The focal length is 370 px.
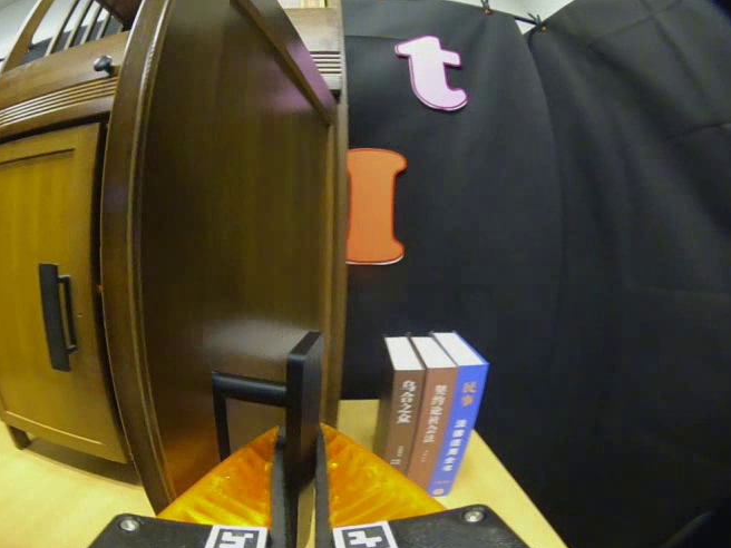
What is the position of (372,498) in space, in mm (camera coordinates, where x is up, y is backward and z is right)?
(-76, -88, 7)

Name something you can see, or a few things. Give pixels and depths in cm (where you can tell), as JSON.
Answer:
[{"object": "pale wood-grain floor", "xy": [16, 491]}, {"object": "black vertical door handle", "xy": [301, 412], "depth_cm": 11.3}]

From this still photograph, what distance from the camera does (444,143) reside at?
0.868 m

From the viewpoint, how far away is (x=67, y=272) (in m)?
0.324

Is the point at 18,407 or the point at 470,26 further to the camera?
the point at 470,26

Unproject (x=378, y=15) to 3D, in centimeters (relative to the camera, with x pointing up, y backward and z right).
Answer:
(88.6, -82.1, 9.9)

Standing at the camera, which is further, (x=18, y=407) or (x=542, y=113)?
(x=542, y=113)

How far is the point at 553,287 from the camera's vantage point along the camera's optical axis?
0.930m

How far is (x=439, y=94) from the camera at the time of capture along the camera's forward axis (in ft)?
2.813

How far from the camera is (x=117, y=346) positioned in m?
0.092

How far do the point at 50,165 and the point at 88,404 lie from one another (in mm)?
378

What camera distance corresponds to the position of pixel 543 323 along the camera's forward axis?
936mm

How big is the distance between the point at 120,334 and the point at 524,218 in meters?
0.986

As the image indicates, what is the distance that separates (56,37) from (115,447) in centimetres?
91.4

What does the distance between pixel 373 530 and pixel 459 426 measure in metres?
0.427

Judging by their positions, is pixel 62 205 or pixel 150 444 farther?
pixel 62 205

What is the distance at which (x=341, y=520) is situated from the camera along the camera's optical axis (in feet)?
0.249

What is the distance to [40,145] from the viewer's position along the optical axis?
29.3cm
